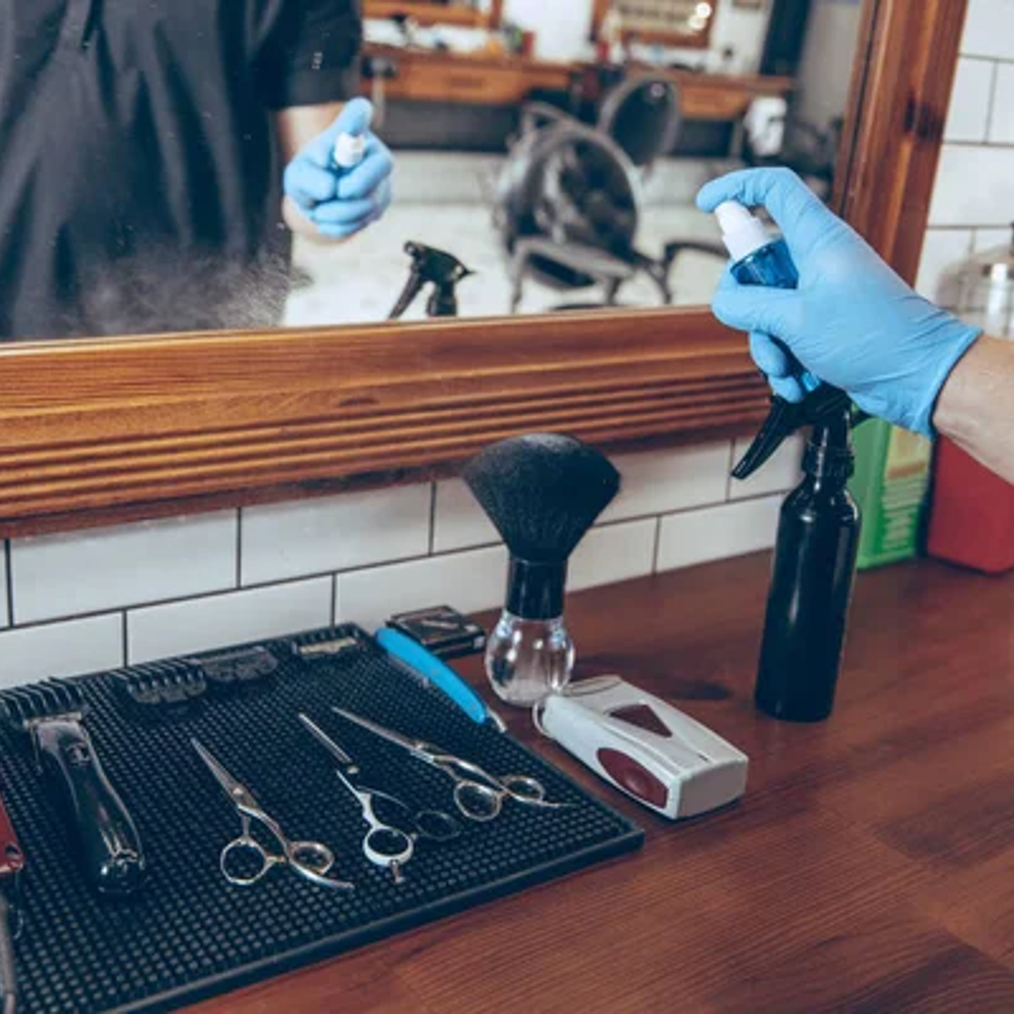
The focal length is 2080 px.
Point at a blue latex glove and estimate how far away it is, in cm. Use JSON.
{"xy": [837, 310], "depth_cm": 116.3}
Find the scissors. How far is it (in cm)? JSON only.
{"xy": [465, 776], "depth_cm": 117.6}
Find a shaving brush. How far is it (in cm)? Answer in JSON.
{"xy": [538, 551], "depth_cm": 125.8}
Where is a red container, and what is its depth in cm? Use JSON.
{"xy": [977, 515], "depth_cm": 162.9}
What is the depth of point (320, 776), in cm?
117.2
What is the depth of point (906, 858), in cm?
116.9
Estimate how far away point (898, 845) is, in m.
1.182
